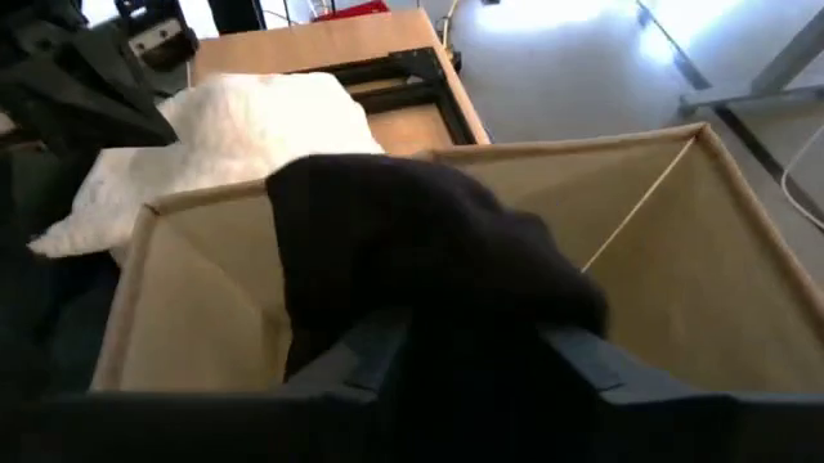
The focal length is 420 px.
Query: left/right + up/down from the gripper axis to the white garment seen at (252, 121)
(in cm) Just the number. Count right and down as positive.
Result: [-13.5, -2.4]
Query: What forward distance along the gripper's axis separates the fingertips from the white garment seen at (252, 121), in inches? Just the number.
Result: 9.1
